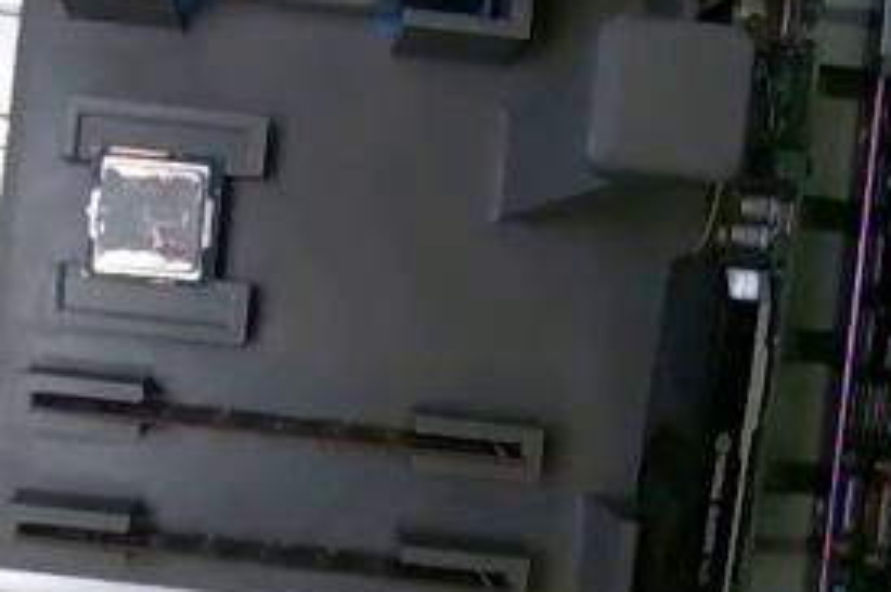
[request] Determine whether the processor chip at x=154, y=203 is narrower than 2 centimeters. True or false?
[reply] false
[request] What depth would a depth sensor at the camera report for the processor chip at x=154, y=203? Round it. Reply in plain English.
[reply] From the lens, the processor chip at x=154, y=203 is about 36 centimeters away.
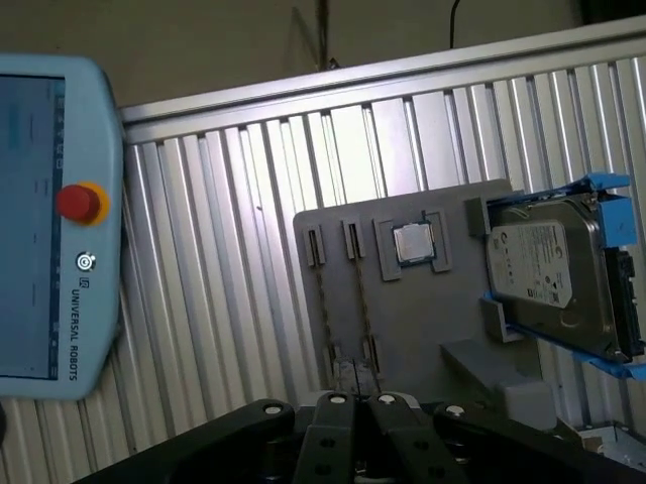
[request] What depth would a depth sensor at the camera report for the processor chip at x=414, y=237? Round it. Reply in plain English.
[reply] From the lens, the processor chip at x=414, y=237 is about 36 centimeters away.
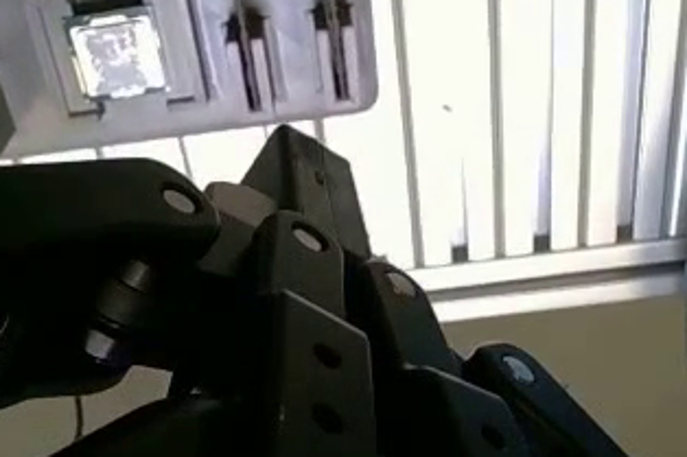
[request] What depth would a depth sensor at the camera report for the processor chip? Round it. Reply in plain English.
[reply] From the lens, the processor chip is about 35 centimeters away.
